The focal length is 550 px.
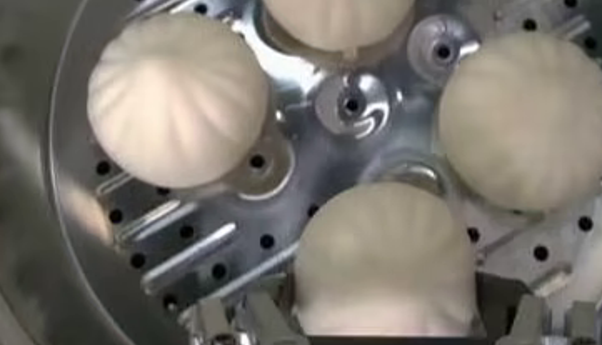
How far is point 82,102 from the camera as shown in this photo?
26.9cm

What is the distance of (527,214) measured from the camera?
23.8cm

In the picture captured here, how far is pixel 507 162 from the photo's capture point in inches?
8.46

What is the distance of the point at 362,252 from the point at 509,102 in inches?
3.34

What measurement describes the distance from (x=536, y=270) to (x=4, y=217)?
21.7 cm

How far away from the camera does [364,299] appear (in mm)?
225

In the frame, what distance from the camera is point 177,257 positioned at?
255 mm

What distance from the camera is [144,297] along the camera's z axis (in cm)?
25.1

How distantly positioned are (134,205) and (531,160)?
0.572ft

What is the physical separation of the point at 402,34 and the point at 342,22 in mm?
36

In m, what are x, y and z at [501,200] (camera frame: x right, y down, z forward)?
(0.085, 0.012, 0.228)

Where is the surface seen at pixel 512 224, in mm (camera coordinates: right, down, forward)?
(95, 23, 239)

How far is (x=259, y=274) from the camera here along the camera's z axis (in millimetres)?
250

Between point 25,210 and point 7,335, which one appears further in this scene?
point 25,210

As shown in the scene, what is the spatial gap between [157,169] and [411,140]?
0.365 feet

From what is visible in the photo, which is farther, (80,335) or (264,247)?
(264,247)

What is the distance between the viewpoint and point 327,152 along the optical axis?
0.839 feet

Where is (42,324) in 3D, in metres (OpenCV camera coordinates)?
(-0.089, 0.053, 0.204)

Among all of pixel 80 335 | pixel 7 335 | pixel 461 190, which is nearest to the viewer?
pixel 7 335

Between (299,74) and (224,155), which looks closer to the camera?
(224,155)

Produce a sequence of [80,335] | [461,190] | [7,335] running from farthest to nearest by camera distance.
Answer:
1. [461,190]
2. [80,335]
3. [7,335]

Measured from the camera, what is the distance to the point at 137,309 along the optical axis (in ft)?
0.82

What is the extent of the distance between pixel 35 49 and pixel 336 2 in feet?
0.43
